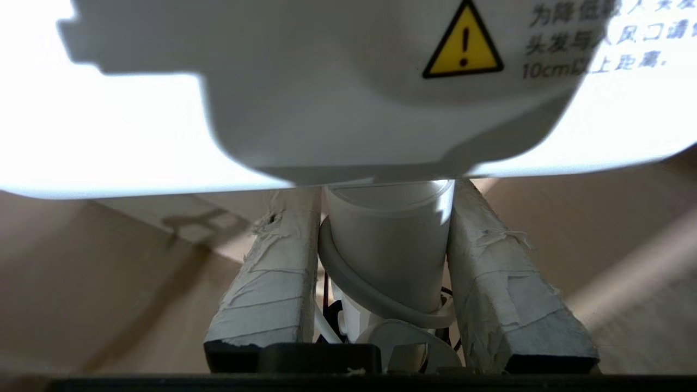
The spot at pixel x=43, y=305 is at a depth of 8.4 in.
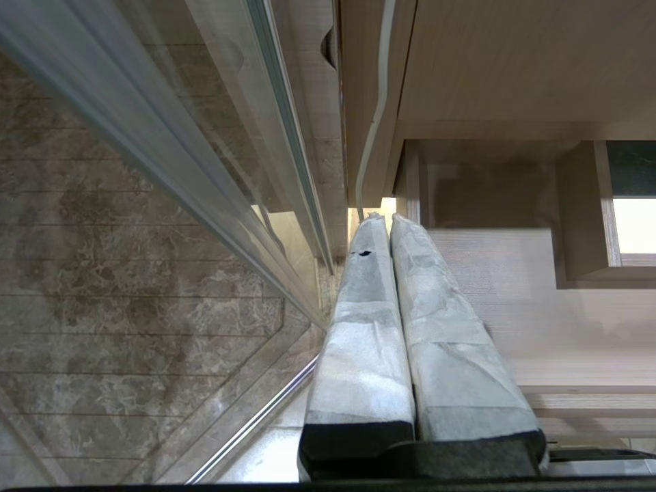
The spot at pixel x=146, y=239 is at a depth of 34.0 in.
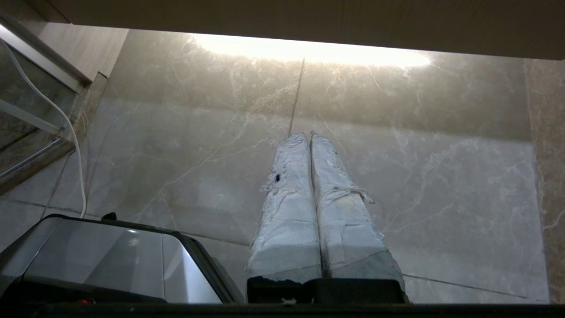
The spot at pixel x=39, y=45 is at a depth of 23.5 in.
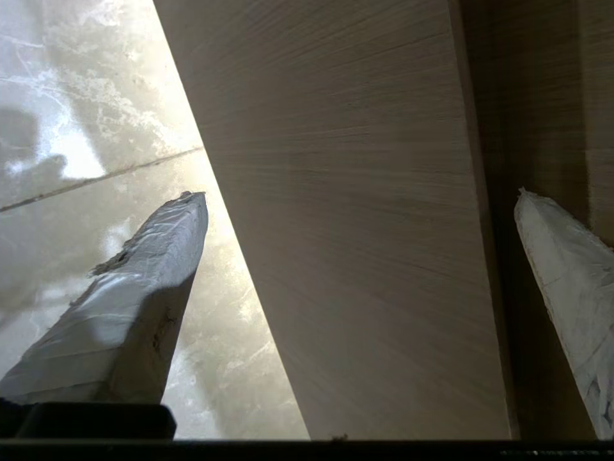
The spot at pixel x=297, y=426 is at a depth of 23.3 in.
